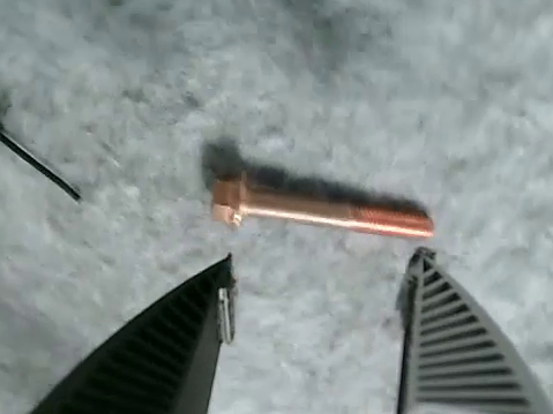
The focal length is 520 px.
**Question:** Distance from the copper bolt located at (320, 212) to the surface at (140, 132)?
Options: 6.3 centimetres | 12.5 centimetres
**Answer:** 6.3 centimetres

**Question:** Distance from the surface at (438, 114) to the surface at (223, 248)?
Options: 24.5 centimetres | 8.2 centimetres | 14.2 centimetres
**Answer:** 8.2 centimetres

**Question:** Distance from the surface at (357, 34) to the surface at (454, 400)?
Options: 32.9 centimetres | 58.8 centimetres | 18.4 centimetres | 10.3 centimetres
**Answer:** 10.3 centimetres

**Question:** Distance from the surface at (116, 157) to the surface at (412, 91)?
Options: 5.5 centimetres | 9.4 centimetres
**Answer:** 9.4 centimetres

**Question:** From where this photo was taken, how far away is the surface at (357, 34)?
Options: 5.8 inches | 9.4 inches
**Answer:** 5.8 inches

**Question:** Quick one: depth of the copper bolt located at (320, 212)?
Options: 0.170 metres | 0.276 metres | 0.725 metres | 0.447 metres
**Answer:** 0.170 metres

